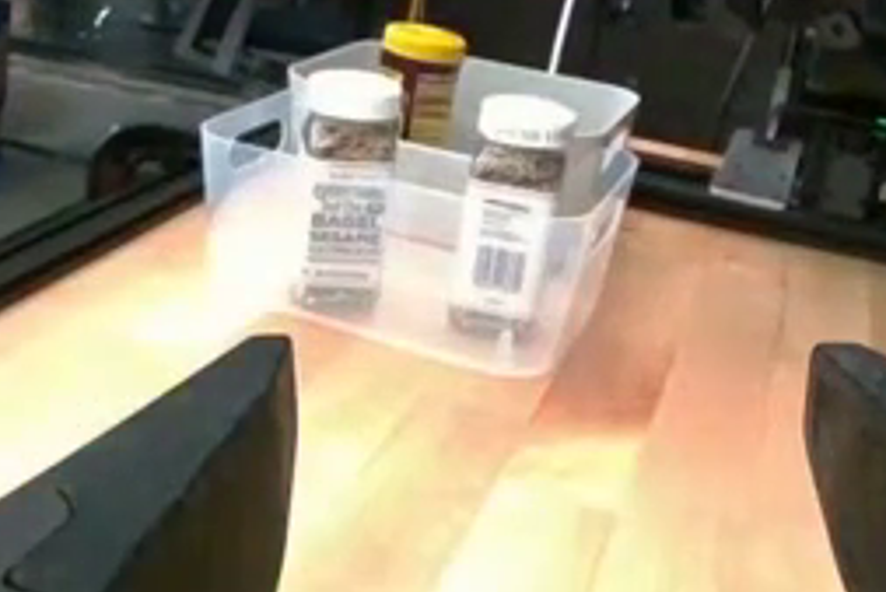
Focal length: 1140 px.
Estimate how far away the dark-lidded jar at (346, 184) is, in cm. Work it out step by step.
True size: about 11.7 cm
Edge pixels: (337, 313), (355, 73)
Apparent size = sqrt((355 - 337)^2 + (313 - 73)^2) = 241 px
Depth = focal length * true size / apparent size = 1140 * 11.7 / 241 = 55.3 cm
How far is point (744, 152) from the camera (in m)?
0.86
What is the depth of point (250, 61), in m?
3.41
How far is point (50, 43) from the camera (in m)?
4.10
